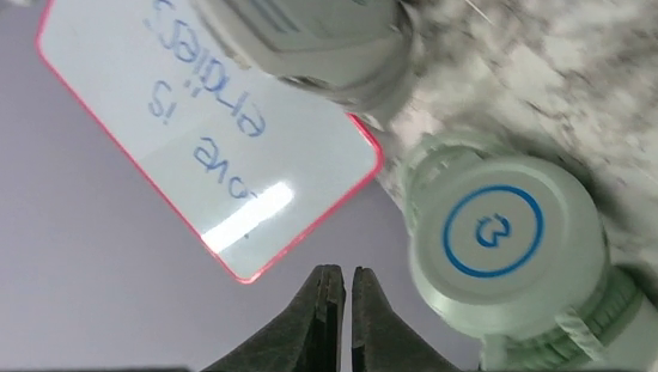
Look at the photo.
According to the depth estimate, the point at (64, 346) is 80.3 cm from the camera.
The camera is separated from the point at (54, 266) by 80.0 cm.
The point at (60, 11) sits 65.6 cm from the camera.
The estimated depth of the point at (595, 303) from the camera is 24.4 cm.
